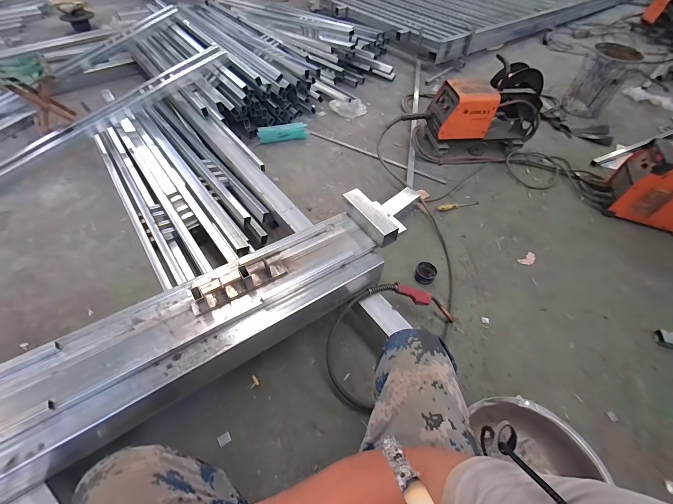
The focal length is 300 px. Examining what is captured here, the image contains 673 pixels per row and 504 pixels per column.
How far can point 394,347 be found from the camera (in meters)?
0.605

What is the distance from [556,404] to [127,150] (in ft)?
6.328

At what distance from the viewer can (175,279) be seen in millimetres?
1019

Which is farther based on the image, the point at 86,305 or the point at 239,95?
the point at 239,95

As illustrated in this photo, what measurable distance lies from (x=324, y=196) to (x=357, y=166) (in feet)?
0.948

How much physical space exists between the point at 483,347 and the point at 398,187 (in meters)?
0.783

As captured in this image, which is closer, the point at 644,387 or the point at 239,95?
the point at 644,387

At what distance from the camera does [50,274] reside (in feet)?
3.606

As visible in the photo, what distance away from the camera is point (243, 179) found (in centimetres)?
126.9

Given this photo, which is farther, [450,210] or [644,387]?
[450,210]

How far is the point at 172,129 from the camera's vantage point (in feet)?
4.828

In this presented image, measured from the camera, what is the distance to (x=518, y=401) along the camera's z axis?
788 millimetres

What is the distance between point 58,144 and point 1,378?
1.308 m

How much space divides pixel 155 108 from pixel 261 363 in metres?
1.508

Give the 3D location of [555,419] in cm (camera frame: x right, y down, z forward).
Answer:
(55.6, 42.7, 76.2)

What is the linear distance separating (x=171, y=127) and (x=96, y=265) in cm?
76.2

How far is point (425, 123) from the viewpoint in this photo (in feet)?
5.397

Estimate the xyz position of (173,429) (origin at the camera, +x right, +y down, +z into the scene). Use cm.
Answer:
(-44.5, 48.4, 81.7)

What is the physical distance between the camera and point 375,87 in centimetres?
206.1

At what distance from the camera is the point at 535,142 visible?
1.656 m

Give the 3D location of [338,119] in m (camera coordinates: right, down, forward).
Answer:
(0.013, -0.797, 1.803)

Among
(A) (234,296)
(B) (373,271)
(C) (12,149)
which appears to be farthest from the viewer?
(C) (12,149)

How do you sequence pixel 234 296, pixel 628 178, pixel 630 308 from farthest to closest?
pixel 628 178 > pixel 630 308 > pixel 234 296
